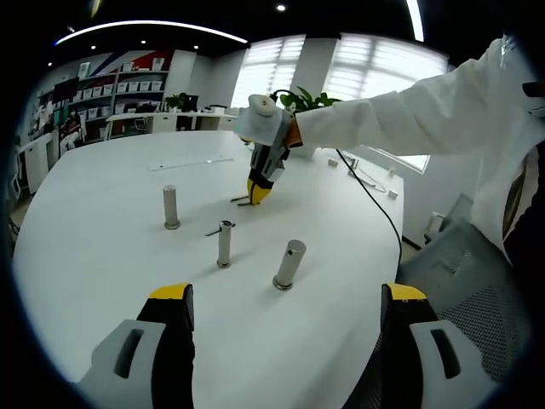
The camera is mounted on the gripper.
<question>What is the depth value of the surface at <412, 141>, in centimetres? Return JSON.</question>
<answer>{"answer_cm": 22.3}</answer>
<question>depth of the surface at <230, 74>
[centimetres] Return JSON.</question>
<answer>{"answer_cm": 343.6}</answer>
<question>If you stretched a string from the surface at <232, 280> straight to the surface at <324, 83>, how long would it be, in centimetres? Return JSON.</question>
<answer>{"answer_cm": 283.2}</answer>
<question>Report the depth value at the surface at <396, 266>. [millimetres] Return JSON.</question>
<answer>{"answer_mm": 291}</answer>
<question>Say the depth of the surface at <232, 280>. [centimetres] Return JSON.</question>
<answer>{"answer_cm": 19.5}</answer>
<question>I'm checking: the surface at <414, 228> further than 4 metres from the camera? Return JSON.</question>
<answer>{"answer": false}</answer>
